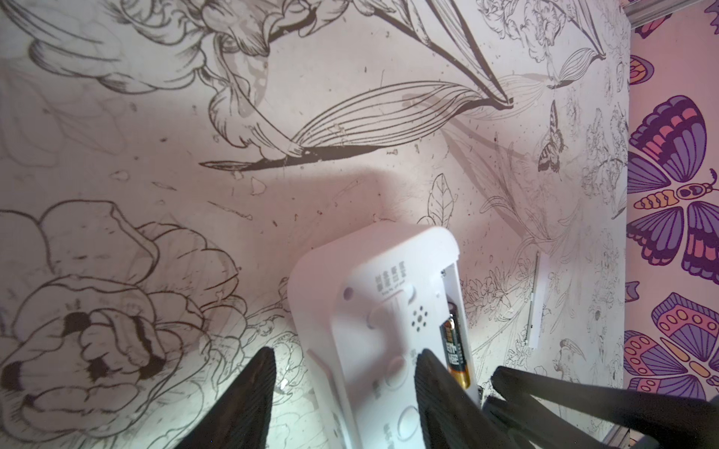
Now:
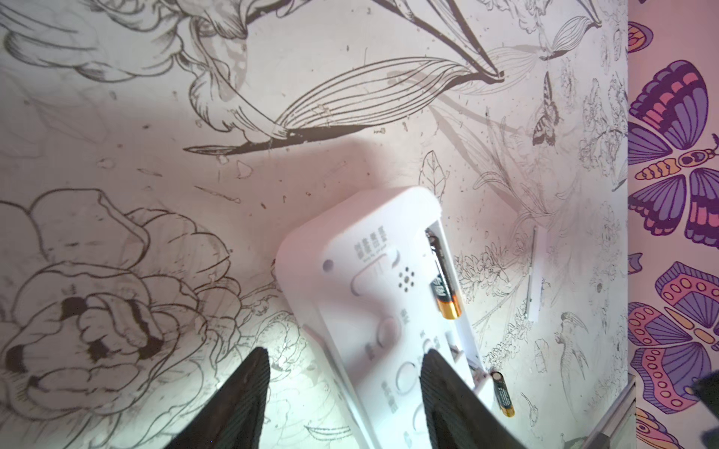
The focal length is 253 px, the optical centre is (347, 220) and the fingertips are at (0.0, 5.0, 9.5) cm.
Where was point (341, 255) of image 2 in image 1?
[362, 285]
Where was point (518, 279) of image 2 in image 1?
[519, 305]
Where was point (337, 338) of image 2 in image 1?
[346, 370]
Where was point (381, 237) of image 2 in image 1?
[401, 272]
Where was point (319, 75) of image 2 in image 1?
[337, 94]
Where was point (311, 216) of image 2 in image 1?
[326, 237]
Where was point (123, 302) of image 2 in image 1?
[128, 319]
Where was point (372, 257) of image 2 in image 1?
[390, 292]
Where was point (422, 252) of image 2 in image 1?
[436, 293]
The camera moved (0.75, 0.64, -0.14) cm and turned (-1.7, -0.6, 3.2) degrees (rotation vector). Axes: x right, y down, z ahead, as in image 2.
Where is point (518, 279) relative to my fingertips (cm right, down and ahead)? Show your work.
Match in image 1: (519, 305)
Lens distortion: small
Corrected for the turn = (519, 305) rotated by (1.7, 0.6, -3.2) degrees = (526, 288)
Parallax in y = 288 − 279 = 9 px, too small to triangulate
Depth by eye ≈ 25.7 cm
Right of the camera ≈ 17.5 cm
Down from the camera ≈ 5.7 cm
From the fingertips = (right, down, depth) − fingertips = (17.5, 5.7, 25.7) − (0.0, 5.0, 9.5) = (17.5, 0.7, 16.2) cm
Between the fingers? no
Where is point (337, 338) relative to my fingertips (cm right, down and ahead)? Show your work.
Match in image 1: (346, 370)
Lens distortion: small
Corrected for the turn = (346, 370) rotated by (1.7, 0.6, -3.2) degrees = (357, 360)
Parallax in y = 360 − 338 = 22 px
Pixels from centre = 360 − 220 = 140 px
Depth = (focal length × move down − pixels from centre × move ahead) / parallax = (253 × 0.64 − 140 × (-0.14)) / 22 = (161.92 − (-19.6)) / 22 = 181.52 / 22 = 8.3 cm
Right of the camera ≈ -0.3 cm
Down from the camera ≈ 3.6 cm
From the fingertips = (right, down, depth) − fingertips = (-0.3, 3.6, 8.3) − (0.0, 5.0, 9.5) = (-0.3, -1.4, -1.2) cm
Between the fingers? no
